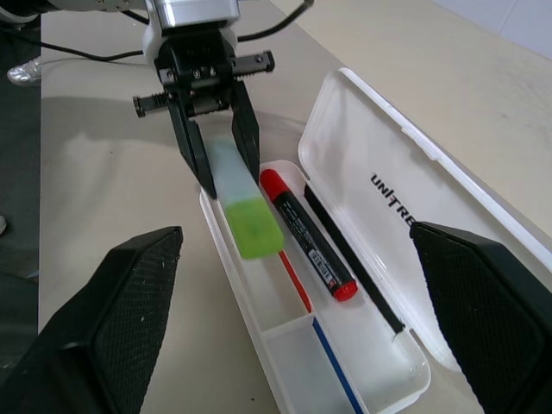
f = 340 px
Operator: Tell me whether the red marker at (307,235) is closer to the camera than the surface at (67,150). Write 1 for yes and 0 for no.
Robot: 1
Operator: closer one? the surface at (443,305) / the surface at (320,139)
Robot: the surface at (443,305)
Operator: How far off is the highlighter at (242,202) from the red marker at (307,235)?
Robot: 6.2 cm
